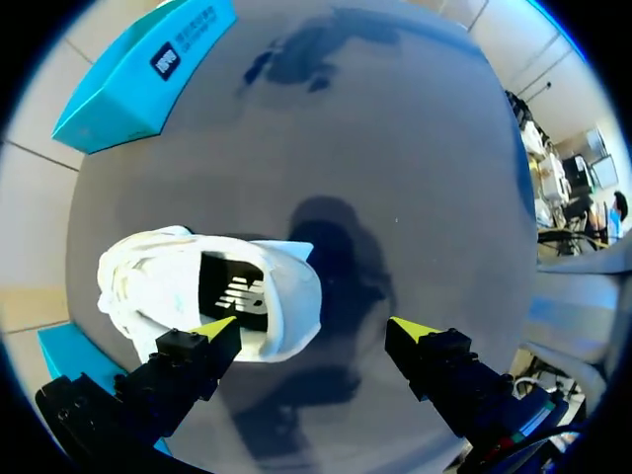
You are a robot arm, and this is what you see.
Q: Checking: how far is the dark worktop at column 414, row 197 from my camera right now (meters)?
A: 0.212 m.
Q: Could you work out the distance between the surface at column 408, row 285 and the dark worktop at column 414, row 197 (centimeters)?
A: 9.7 cm.
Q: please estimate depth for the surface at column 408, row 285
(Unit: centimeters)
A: 20.6 cm.
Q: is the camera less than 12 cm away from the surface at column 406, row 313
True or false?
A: False.
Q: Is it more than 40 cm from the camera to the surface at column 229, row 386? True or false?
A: False.
